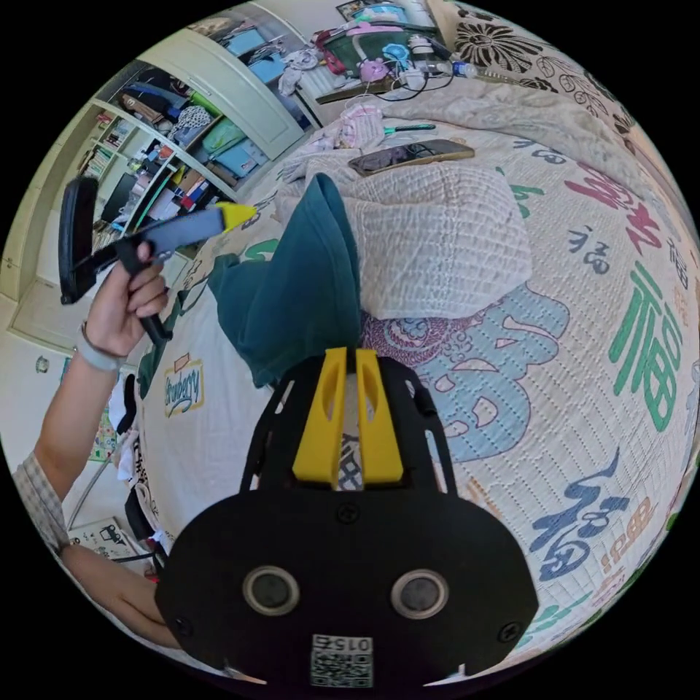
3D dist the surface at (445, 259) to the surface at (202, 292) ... 39.3 centimeters
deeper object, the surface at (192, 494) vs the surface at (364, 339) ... The surface at (192, 494)
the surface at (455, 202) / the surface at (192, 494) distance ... 44.1 centimeters
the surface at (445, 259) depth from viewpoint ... 10.2 centimeters
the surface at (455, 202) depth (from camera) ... 9.6 centimeters
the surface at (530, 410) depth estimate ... 9.7 centimeters
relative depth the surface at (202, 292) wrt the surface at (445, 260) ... 21.0 centimeters
